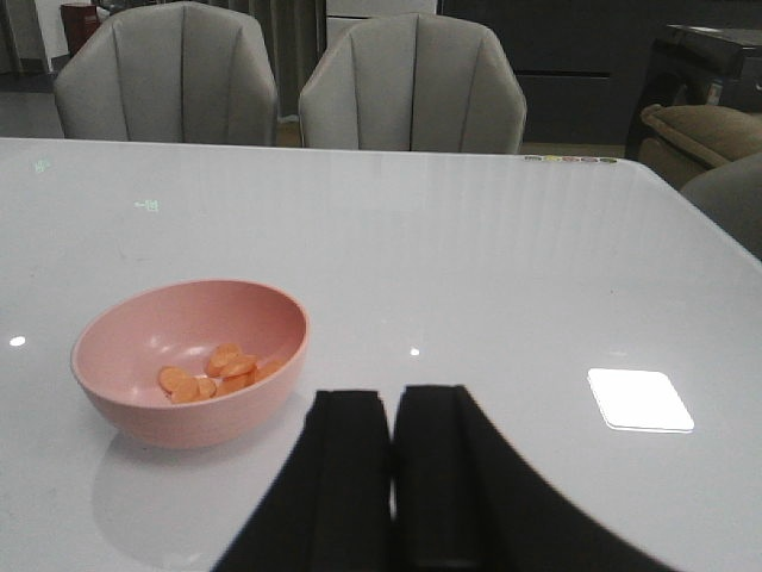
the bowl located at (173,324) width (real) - 126 mm.
